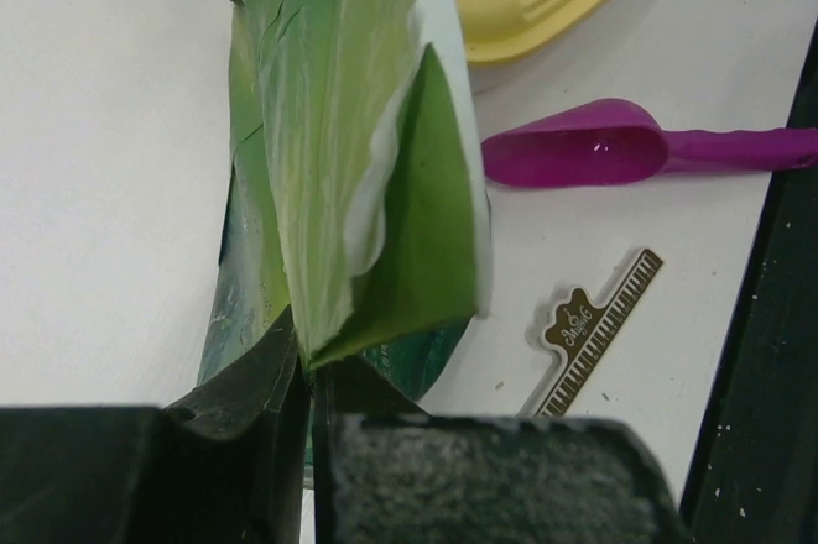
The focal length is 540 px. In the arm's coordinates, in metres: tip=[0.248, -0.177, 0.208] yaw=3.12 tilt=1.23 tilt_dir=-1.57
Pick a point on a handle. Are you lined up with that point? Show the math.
Handle: pixel (780, 148)
Where the gripper would land if it went straight down: (358, 385)
Offset right in the image ≈ 0.275 m
Offset up in the image ≈ 0.144 m
Image right, in the arm's axes = (cos(yaw), sin(yaw)) = (cos(3.12), sin(3.12)) = (-1.000, 0.022)
Image up, in the arm's axes = (-sin(yaw), cos(yaw)) = (-0.022, -1.000)
Move = offset right × image right + offset up × image up = 0.275 × (-1.000, 0.022) + 0.144 × (-0.022, -1.000) = (-0.278, -0.138) m
Target = tip + move = (0.248, -0.177) + (-0.278, -0.138) = (-0.030, -0.315) m
Length of the move = √((-0.278)² + (-0.138)²) = 0.310 m
Lined up (within 0.02 m)? 0.310 ≥ 0.02, so no
